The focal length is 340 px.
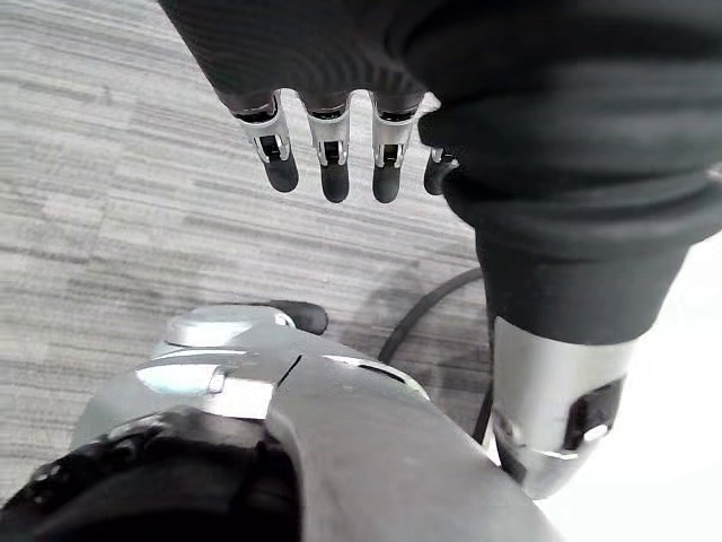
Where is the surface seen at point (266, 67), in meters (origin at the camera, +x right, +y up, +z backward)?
(-0.026, 0.053, -0.084)

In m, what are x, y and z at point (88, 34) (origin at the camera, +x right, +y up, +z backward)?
(-0.479, 0.419, -0.570)

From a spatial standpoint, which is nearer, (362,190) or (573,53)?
(573,53)

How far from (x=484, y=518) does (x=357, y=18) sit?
0.332 feet

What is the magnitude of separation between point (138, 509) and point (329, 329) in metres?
0.50

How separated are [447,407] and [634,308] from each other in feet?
1.91

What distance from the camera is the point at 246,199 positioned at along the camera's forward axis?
1.915 ft

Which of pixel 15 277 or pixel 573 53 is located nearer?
pixel 573 53

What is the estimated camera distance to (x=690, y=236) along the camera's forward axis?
5.2 cm

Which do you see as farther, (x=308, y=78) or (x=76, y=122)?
(x=76, y=122)

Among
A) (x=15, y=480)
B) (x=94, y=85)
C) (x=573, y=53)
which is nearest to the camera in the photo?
(x=573, y=53)

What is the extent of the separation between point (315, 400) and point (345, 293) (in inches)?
19.23

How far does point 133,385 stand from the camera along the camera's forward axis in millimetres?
150

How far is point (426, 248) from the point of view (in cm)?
63.9

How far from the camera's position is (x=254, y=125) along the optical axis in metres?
0.14

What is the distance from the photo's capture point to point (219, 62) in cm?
8.6

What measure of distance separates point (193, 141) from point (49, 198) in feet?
0.75

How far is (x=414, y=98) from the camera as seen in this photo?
0.13 meters

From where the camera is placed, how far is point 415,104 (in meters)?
0.14

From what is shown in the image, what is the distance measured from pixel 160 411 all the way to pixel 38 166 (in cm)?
64.0

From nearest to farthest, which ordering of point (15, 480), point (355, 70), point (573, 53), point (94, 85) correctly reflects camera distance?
point (573, 53), point (355, 70), point (15, 480), point (94, 85)

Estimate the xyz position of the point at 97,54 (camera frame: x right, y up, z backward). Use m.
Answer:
(-0.460, 0.381, -0.568)

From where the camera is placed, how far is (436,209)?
65.8cm
